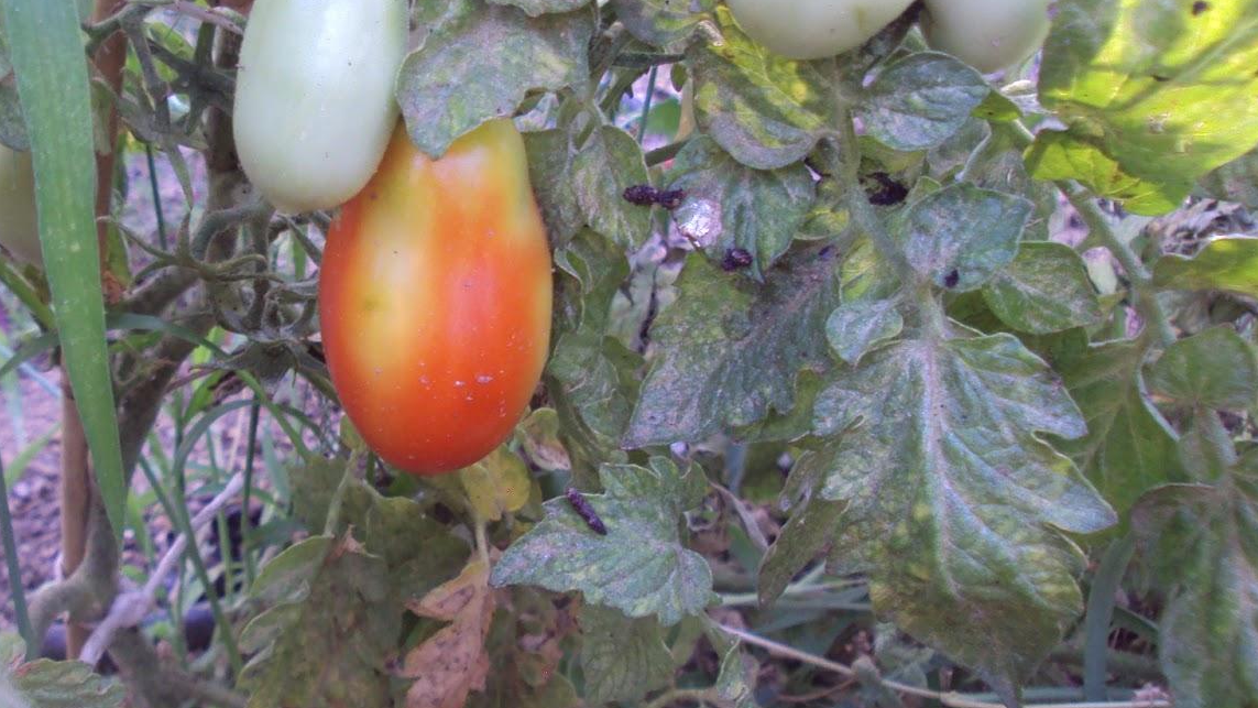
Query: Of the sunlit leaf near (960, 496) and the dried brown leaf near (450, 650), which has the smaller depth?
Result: sunlit leaf
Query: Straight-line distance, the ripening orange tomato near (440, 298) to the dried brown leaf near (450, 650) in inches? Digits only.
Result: 5.0
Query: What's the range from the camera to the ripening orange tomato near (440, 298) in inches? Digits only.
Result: 15.9
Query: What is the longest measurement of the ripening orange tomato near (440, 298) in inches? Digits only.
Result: 2.8
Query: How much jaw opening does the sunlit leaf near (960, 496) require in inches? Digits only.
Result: 2.1
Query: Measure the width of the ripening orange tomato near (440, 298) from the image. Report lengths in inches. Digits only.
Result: 2.0
